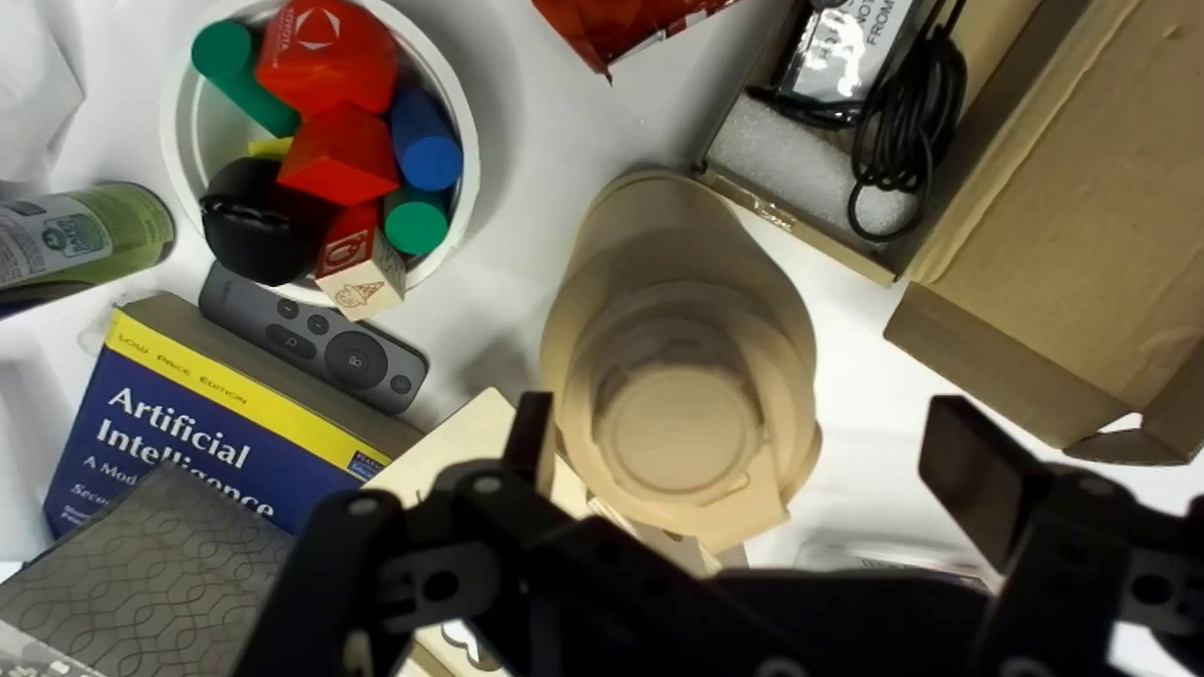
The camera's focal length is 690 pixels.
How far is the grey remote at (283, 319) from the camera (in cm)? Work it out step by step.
Actual size ~ 14.1 cm
Opposite edges: (206, 279), (418, 390)
Size in pixels = sqrt((418 - 206)**2 + (390 - 279)**2) = 239 px
Depth = focal length * actual size / size in pixels = 690 * 14.1 / 239 = 40.7 cm
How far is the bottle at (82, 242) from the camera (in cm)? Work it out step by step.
Actual size ~ 5.0 cm
Opposite edges: (74, 192), (90, 288)
Size in pixels = sqrt((90 - 74)**2 + (288 - 192)**2) = 97 px
Depth = focal length * actual size / size in pixels = 690 * 5.0 / 97 = 35.6 cm
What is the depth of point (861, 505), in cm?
47.0
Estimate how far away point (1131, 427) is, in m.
0.32
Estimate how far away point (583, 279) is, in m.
0.22
